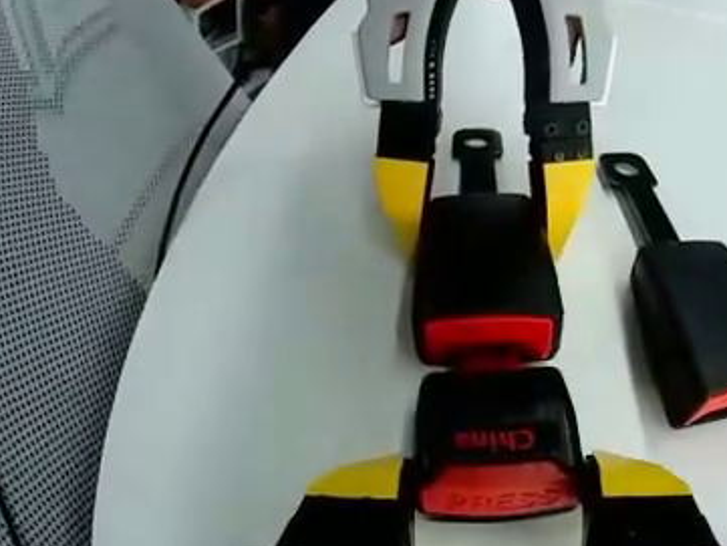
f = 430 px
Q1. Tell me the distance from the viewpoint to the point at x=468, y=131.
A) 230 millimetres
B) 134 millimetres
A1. A

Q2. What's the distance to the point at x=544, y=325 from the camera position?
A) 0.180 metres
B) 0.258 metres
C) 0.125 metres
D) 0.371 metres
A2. C

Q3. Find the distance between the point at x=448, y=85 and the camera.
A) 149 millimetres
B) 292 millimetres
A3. B

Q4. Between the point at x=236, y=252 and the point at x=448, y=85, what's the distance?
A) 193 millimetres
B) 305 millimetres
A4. A

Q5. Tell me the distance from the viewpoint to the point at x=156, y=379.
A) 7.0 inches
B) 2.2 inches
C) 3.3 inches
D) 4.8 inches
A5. A

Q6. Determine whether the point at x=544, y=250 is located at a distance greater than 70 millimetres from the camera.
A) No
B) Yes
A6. B

